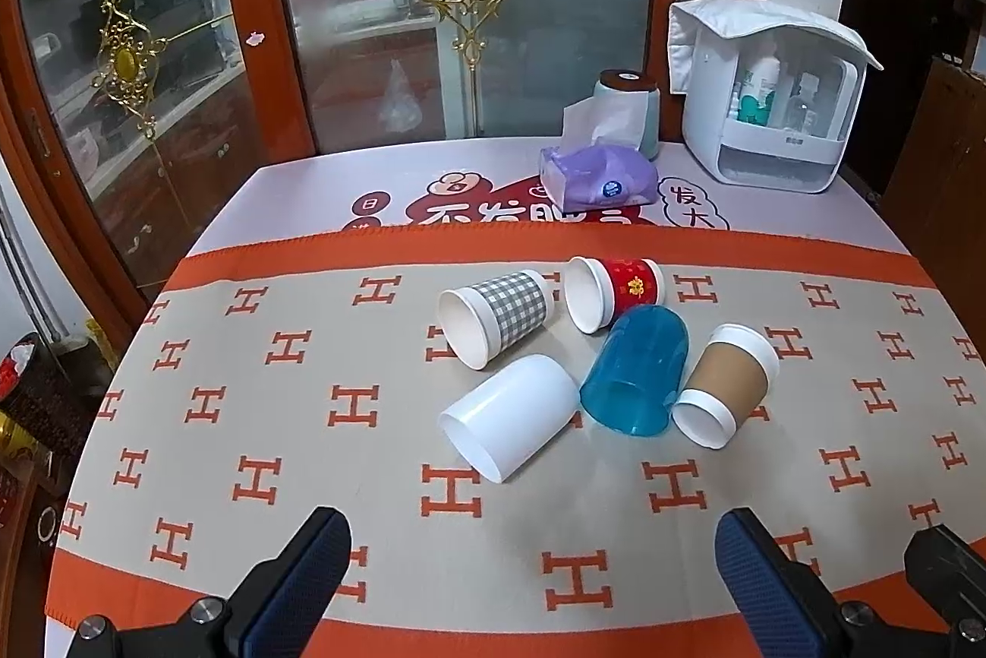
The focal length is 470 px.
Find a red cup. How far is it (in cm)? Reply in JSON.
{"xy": [600, 289], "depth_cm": 38.9}
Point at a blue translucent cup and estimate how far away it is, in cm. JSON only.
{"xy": [646, 371], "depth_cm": 33.7}
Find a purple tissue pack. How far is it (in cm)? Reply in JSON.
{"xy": [600, 175], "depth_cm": 53.8}
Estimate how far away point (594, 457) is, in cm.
36.1
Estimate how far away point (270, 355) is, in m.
0.425
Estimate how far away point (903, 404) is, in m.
0.385
